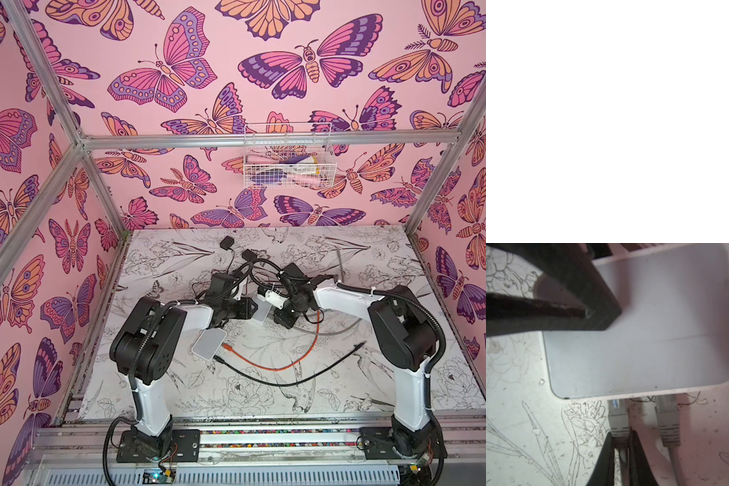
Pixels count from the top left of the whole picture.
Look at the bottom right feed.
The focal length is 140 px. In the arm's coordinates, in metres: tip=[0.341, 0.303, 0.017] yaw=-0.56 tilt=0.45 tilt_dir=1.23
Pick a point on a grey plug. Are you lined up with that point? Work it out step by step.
Grey plug: at (618, 419)
Where the gripper would land: (619, 439)
Error right in the picture ≈ 0.001 m
Error up in the picture ≈ 0.017 m
Picture right, in the arm's axes = (cos(yaw), sin(yaw)) = (cos(-0.56), sin(-0.56)) = (0.847, -0.531)
Picture up, in the arm's axes = (-sin(yaw), cos(yaw)) = (0.531, 0.847)
Move = error right · picture right + error up · picture up = 0.001 · (0.847, -0.531) + 0.017 · (0.531, 0.847) = (0.010, 0.014) m
Goal = tip + move = (0.341, 0.303) + (0.010, 0.014) = (0.351, 0.317) m
Length of the move = √(0.010² + 0.014²) = 0.017 m
Lined up (within 0.02 m)? 0.017 < 0.02, so yes
